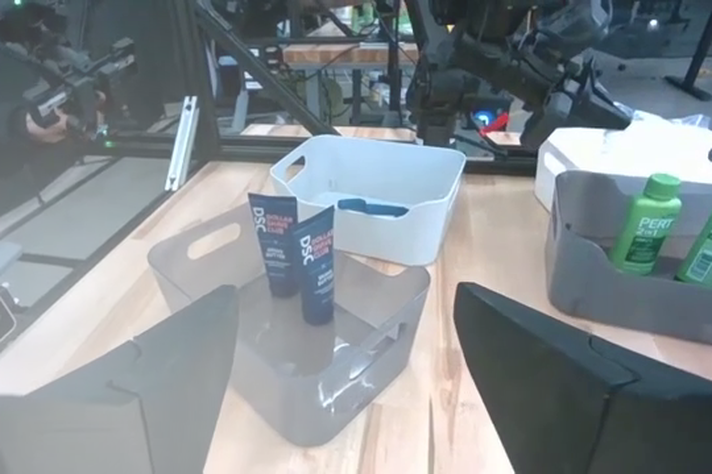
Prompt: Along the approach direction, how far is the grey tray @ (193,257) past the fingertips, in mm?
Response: 262 millimeters ahead.

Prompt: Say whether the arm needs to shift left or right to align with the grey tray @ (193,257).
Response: Looks like left.

